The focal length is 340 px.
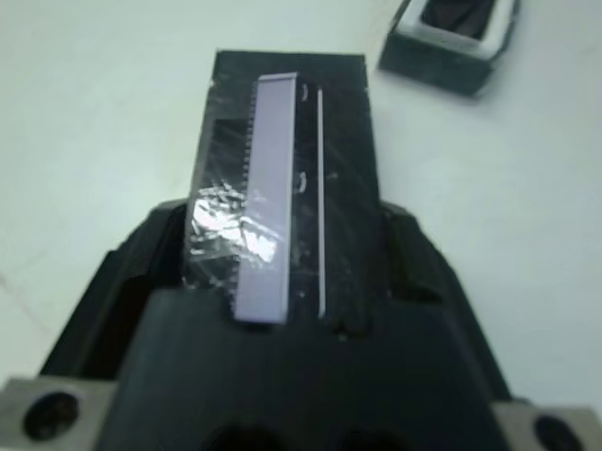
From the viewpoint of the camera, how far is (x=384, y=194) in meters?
0.135

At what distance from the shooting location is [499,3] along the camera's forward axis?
0.525 ft

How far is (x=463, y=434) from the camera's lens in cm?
4.3

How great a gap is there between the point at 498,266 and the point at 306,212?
0.077 metres

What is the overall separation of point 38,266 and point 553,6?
0.953ft

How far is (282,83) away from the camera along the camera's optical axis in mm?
110

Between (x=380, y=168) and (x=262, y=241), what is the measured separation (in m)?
0.075

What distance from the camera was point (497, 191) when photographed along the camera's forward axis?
13.8 centimetres

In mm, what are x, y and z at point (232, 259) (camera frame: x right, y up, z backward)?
(-17, -9, -83)

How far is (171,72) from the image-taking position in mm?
163

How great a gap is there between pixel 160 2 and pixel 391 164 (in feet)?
0.537

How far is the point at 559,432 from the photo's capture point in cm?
5.1

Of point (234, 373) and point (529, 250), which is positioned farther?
point (529, 250)

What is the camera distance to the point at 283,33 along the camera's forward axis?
7.09 inches

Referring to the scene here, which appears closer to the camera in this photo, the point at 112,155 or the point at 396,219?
the point at 396,219

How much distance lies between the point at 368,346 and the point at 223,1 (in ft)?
0.688

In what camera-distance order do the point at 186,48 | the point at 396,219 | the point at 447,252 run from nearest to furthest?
the point at 396,219, the point at 447,252, the point at 186,48

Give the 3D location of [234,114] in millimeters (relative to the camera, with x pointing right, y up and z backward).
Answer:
(-21, 35, -105)

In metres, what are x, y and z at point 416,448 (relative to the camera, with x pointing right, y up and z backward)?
(0.014, -0.027, -0.041)

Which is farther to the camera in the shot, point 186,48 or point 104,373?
point 186,48

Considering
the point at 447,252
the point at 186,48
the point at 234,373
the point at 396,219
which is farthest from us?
the point at 186,48

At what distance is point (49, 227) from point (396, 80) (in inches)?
6.42

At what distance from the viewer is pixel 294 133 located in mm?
101
